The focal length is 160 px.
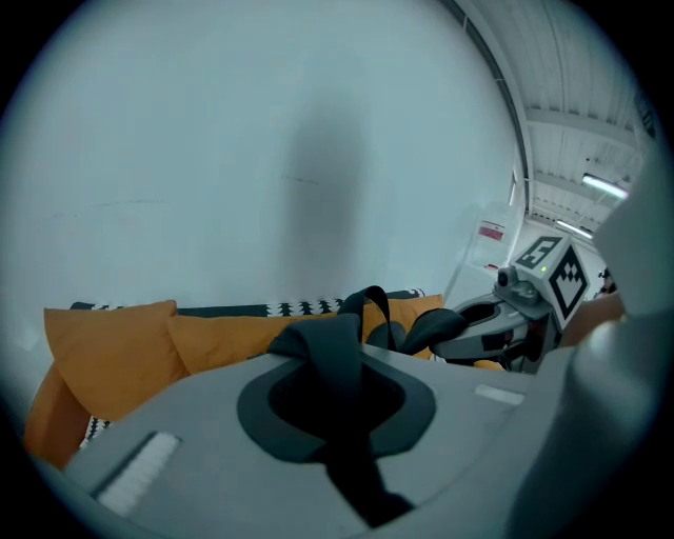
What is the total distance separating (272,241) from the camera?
1.318 feet

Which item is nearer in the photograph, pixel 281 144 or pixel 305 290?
pixel 281 144

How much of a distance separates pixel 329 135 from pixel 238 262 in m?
0.415

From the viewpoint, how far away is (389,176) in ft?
1.581

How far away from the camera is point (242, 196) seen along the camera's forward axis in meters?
0.325

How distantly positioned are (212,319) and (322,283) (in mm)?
337

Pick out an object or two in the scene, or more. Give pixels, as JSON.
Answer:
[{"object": "black shoulder strap", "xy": [326, 346]}]

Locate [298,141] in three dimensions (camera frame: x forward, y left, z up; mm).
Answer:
(328, 93, 312)

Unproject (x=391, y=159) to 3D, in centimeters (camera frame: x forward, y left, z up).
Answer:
(45.9, -18.5, 36.3)

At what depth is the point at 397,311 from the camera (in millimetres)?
529

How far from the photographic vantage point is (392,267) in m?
0.665

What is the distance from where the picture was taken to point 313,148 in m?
0.351

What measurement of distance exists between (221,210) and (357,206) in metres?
0.376

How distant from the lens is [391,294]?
724 mm

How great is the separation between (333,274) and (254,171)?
0.378 metres

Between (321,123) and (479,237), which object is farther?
(479,237)

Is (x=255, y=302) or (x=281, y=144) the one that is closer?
(x=281, y=144)

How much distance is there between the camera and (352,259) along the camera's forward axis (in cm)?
54.8
